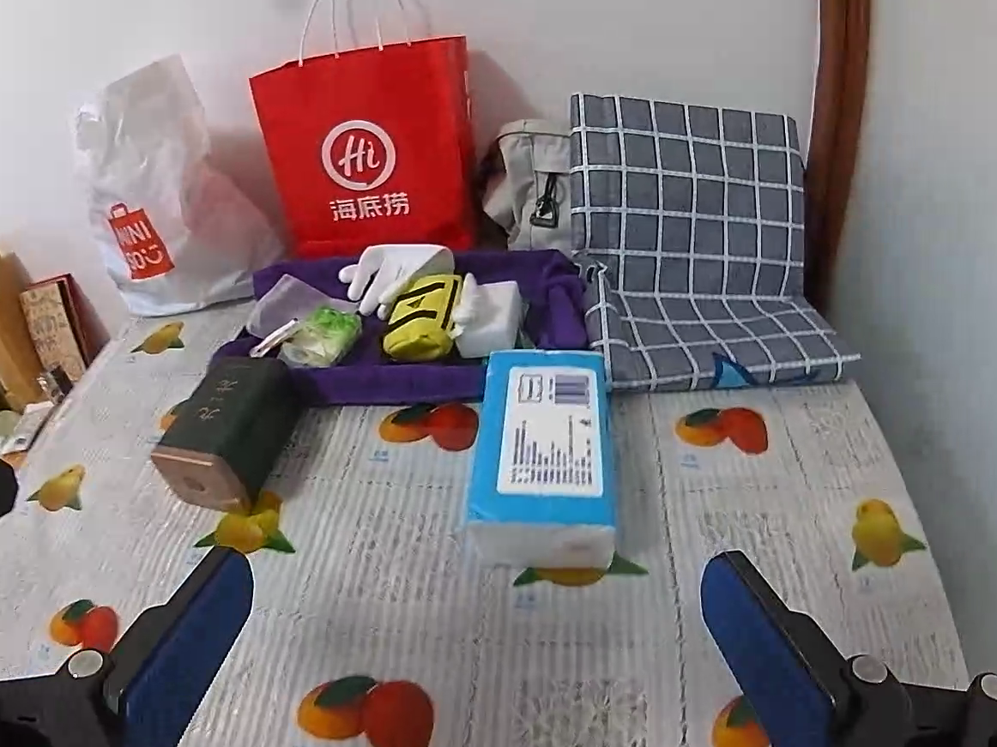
If the grey checked cloth at [688, 202] were laid flat and centered on top of the blue tissue pack, would it overhang the edges?
yes
The blue tissue pack is smaller than the grey checked cloth at [688, 202] in real life: true or false?
true
Which way should the wrist camera pan, right or left, to bring the grey checked cloth at [688, 202] to the middle of the image?
right
